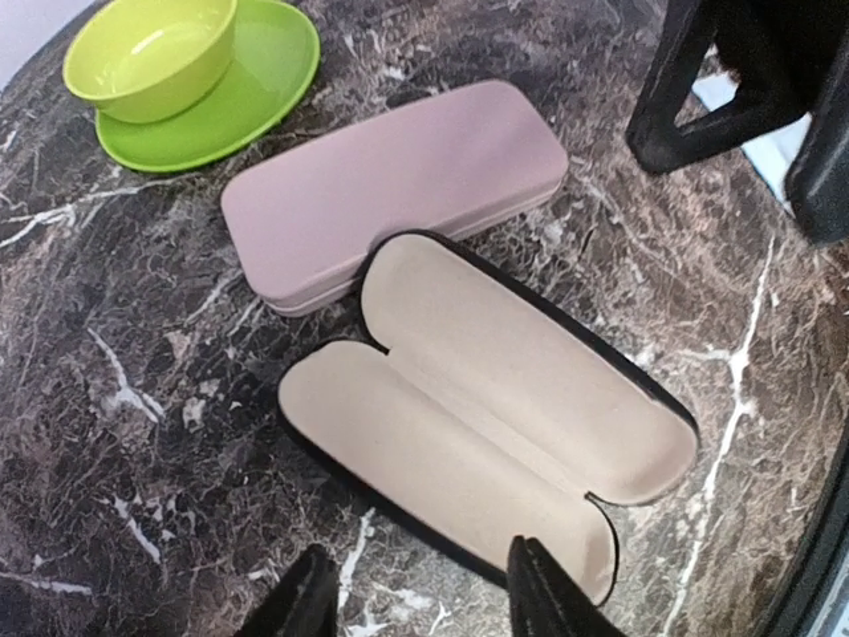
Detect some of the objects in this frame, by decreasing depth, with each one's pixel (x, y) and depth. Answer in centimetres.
- green plate: [276, 52]; 24.3 cm
- yellow bowl: [137, 61]; 23.1 cm
- pink glasses case: [459, 163]; 20.1 cm

